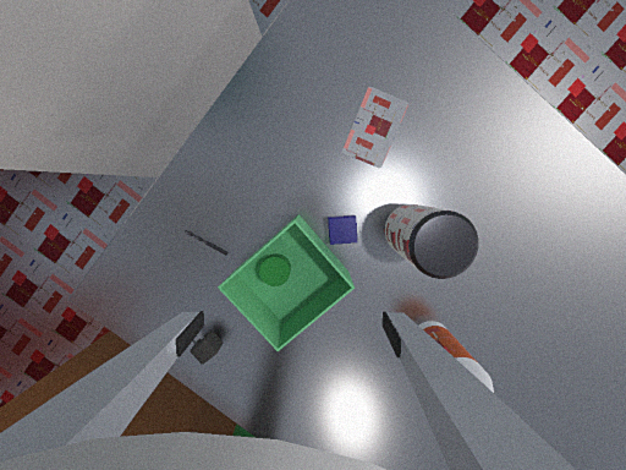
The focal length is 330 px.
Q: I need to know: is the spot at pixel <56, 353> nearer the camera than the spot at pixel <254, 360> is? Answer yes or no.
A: No
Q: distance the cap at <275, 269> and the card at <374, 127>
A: 21.5 cm
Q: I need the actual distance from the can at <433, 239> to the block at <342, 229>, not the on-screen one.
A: 12.8 cm
